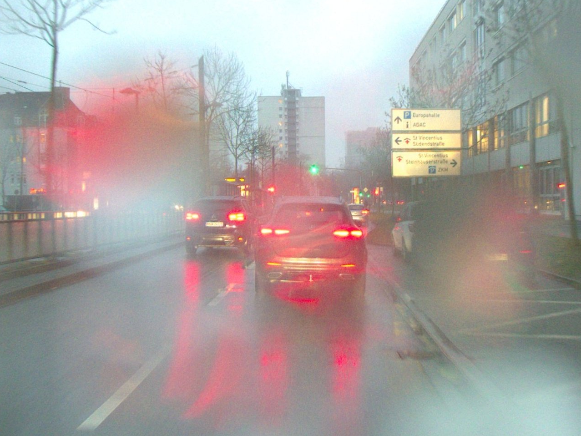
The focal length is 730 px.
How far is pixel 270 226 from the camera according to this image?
449 inches

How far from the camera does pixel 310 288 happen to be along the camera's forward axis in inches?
444

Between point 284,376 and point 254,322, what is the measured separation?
893 millimetres

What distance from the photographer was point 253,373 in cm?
1112

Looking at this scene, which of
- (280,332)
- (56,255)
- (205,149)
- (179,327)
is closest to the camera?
(179,327)

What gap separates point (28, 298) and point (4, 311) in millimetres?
1085

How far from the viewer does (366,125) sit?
1112 inches

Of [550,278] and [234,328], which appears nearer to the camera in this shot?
[234,328]

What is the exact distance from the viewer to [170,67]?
30.3 m

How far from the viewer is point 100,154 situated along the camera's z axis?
55.8 metres

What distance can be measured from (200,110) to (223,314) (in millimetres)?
26594

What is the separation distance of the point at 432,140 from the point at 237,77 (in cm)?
1709

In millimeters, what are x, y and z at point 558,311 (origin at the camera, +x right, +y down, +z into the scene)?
(3626, 1204, 9838)

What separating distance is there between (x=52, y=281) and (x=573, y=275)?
9192 mm

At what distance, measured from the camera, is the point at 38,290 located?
497 inches

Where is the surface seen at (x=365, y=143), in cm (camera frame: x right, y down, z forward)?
(291, -275, 2839)

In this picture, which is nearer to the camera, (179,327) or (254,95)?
(179,327)

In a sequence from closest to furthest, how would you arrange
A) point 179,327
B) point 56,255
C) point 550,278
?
point 179,327 < point 550,278 < point 56,255

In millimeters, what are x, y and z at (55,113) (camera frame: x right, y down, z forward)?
(-5320, -2269, 16798)

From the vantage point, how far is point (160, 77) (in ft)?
99.4

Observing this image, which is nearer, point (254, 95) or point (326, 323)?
point (326, 323)

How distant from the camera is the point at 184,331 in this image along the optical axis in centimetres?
885

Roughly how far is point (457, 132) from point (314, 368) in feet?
61.6
